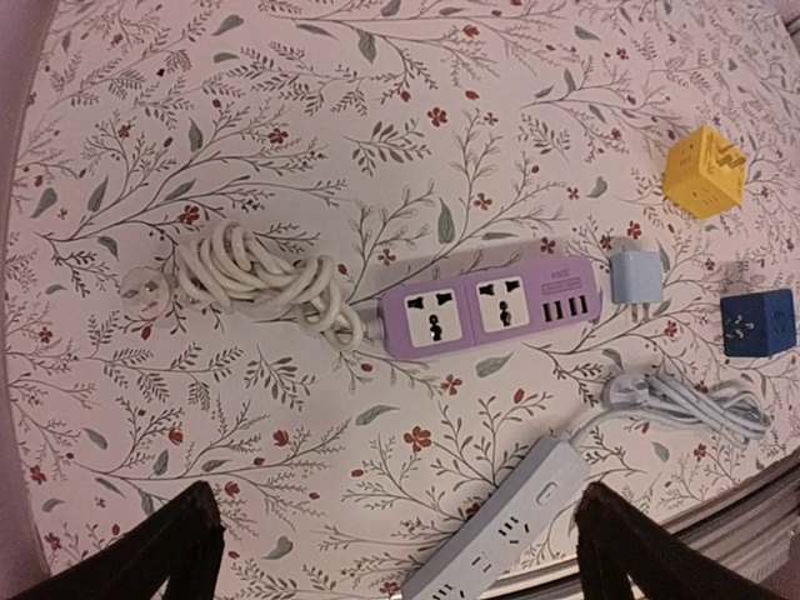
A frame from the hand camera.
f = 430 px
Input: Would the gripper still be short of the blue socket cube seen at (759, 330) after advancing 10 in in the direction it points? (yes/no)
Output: no
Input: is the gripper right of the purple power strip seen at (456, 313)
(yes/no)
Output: no
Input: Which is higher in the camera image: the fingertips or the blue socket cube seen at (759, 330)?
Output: the blue socket cube seen at (759, 330)
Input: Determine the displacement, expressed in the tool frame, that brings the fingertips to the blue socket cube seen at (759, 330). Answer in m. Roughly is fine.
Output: 0.33 m to the right / 0.07 m down / 0.19 m forward
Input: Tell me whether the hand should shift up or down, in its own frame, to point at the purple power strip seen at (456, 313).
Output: down
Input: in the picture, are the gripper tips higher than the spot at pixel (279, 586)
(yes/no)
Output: yes
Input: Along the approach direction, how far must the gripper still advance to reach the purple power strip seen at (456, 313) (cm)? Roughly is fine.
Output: ~19 cm
